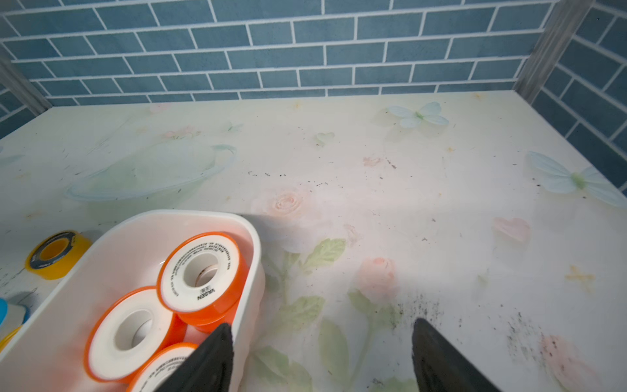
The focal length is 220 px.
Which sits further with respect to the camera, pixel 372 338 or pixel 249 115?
pixel 249 115

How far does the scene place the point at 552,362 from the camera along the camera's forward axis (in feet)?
0.61

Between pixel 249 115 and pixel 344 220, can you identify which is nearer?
pixel 344 220

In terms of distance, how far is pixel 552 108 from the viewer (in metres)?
0.44

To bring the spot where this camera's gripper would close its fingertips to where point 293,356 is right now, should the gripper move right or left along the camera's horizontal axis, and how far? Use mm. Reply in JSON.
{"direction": "left", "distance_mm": 21}

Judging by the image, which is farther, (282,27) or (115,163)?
(282,27)

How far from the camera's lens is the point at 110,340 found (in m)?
0.19

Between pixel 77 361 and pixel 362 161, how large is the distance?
1.258 feet

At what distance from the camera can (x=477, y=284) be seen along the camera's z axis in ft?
0.75

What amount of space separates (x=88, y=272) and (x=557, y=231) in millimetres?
503

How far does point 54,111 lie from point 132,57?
0.887ft

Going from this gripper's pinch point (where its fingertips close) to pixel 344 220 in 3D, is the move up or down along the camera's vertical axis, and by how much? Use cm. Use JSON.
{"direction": "up", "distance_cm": 2.9}

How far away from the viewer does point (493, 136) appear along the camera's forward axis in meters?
0.38

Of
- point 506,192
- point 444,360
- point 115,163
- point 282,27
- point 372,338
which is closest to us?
point 444,360

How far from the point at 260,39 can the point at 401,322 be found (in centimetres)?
53.9

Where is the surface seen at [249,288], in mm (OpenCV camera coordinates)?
(-53, 64, 176)

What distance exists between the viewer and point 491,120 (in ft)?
1.36

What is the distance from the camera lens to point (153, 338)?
0.19 metres

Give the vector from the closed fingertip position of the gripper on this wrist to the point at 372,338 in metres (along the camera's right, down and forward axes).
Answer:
(0.051, 0.066, 0.109)

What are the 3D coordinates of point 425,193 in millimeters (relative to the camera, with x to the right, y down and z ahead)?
(154, -13, 311)

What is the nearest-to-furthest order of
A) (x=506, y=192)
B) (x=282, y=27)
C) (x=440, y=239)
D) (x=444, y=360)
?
(x=444, y=360)
(x=440, y=239)
(x=506, y=192)
(x=282, y=27)

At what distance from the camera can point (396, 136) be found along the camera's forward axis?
1.313 ft

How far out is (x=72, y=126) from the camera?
506 millimetres

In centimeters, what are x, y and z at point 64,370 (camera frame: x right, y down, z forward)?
(-21.2, 13.0, 18.5)

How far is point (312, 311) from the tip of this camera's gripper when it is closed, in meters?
0.14

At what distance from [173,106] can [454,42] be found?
63.8 centimetres

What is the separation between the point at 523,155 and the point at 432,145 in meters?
0.13
